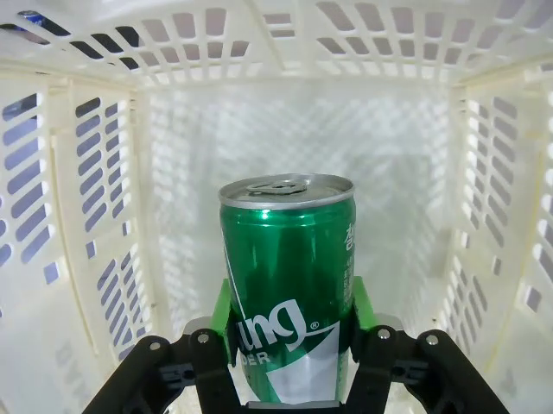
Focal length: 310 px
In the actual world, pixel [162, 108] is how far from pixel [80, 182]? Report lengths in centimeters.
Straight line: 8.4 centimeters.
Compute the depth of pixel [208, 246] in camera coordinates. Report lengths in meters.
Estimated at 0.231 meters.
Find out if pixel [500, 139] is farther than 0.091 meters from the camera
yes
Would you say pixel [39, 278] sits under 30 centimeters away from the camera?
yes
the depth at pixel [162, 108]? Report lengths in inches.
Somewhere near 8.2 inches.
